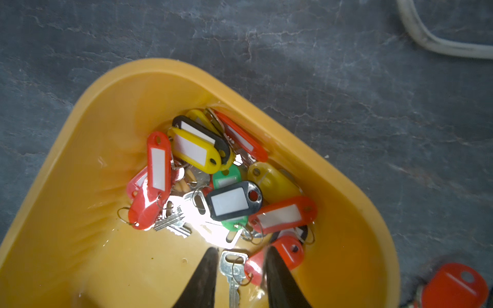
**Question:** Reading the scene left to right like a line of text, which comes first, the red-tagged key seen at (291,213) or the red key tag seen at (158,141)?
**Answer:** the red key tag

**Question:** Suppose something hits the red-tagged key seen at (291,213) on the side opposite the red key tag seen at (158,141). Does the red-tagged key seen at (291,213) move right or left in the image?
**Answer:** left

